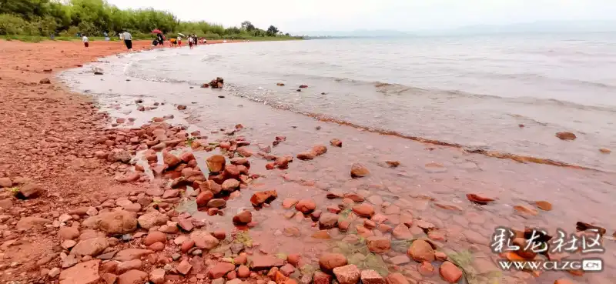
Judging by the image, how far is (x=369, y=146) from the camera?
7.85m

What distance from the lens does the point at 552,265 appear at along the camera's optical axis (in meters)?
3.66

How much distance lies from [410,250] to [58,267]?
4069 mm

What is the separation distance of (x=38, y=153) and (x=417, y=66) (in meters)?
27.7

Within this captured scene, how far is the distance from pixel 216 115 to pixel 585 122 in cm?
1278

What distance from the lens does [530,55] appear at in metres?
37.2

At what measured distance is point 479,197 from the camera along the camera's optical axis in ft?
16.8

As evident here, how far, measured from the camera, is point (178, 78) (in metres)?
20.0

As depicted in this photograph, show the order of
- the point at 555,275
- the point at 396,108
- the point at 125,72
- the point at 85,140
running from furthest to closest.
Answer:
the point at 125,72, the point at 396,108, the point at 85,140, the point at 555,275

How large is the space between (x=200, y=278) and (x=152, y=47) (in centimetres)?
5955

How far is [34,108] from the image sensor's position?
924 cm

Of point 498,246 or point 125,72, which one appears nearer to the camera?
point 498,246

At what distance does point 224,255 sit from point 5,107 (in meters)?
9.69

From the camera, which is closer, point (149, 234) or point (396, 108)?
point (149, 234)

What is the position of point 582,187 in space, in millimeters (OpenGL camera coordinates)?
(5258, -870, -5680)

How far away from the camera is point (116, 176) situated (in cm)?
555

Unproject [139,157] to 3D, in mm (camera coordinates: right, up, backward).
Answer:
(-3770, -345, -6645)

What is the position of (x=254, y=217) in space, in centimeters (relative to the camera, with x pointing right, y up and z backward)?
(-84, -118, -463)

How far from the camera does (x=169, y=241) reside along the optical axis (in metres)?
3.94

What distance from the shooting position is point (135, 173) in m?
5.70

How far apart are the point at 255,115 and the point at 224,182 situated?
5830 millimetres

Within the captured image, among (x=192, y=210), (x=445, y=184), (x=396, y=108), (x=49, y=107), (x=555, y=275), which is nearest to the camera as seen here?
(x=555, y=275)

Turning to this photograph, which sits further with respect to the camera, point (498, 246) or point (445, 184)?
point (445, 184)
